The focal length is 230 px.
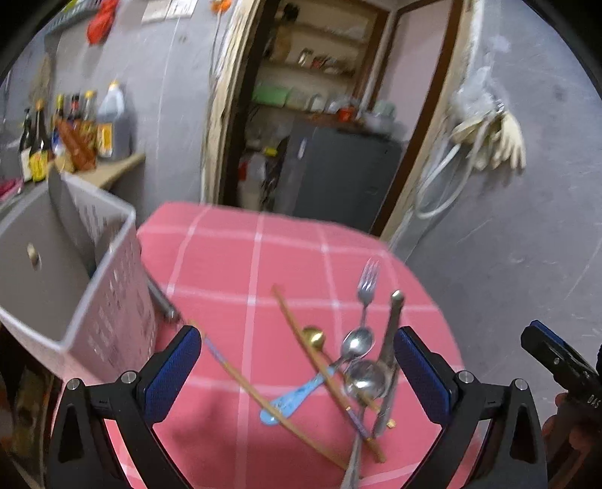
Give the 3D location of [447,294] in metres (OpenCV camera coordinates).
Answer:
(0.526, 0.115, 0.691)

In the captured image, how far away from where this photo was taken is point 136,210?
678 millimetres

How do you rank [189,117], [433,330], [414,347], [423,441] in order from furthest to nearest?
[189,117] → [433,330] → [423,441] → [414,347]

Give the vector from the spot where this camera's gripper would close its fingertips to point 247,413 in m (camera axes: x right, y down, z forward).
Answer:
(-0.044, 0.101, 0.043)

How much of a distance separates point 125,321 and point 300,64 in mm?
1990

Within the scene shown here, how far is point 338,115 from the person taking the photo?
1.04 metres

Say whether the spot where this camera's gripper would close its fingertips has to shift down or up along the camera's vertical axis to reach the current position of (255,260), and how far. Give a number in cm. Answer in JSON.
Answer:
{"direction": "up", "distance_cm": 3.7}

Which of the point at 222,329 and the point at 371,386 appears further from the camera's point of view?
the point at 222,329

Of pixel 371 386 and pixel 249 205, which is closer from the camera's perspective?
pixel 371 386

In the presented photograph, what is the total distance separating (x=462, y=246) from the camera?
642 millimetres

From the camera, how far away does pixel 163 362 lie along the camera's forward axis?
0.237 ft

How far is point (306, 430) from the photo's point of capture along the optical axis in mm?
169

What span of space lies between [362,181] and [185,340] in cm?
117.7

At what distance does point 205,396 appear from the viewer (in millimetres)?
175

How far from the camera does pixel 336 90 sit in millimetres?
1543

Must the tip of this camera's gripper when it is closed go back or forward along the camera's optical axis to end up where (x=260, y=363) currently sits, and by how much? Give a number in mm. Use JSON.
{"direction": "forward", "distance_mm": 85}

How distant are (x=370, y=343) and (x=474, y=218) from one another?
65.5 cm

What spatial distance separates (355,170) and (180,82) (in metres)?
0.88

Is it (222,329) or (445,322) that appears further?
(445,322)

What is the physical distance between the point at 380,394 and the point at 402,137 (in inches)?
51.06

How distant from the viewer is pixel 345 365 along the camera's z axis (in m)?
0.23

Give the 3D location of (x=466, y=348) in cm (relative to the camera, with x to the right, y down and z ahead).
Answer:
(53.8, 27.5, 55.6)

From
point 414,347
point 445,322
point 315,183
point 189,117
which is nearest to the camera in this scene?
point 414,347

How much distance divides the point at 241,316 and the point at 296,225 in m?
0.20

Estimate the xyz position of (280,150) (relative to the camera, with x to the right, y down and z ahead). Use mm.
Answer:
(-121, -811, 1554)

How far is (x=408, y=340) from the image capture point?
93 mm

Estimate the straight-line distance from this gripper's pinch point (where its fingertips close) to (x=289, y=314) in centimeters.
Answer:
13.5
